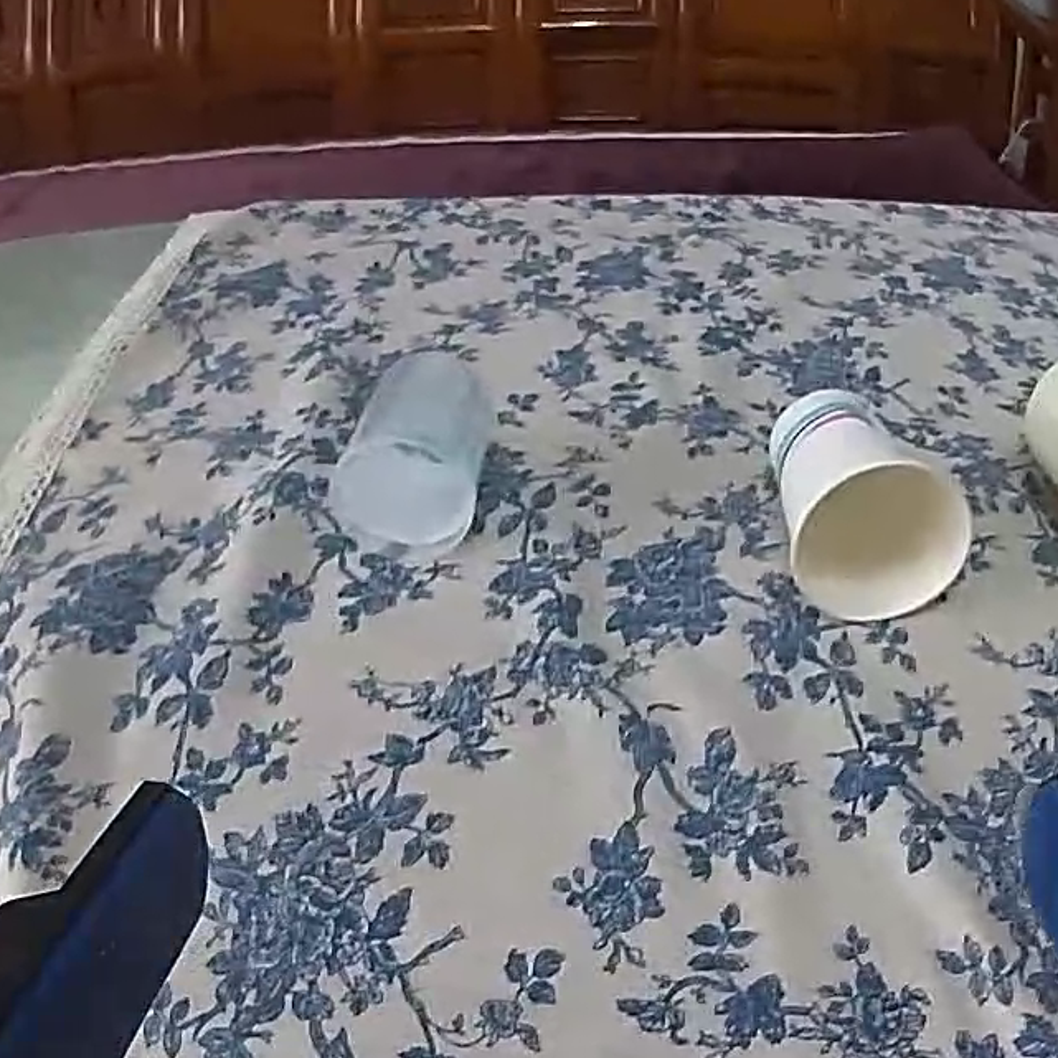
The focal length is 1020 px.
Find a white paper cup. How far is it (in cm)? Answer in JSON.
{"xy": [880, 520], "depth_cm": 37.3}
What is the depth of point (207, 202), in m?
1.119
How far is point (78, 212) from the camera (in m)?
1.113
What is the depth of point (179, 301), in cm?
60.8
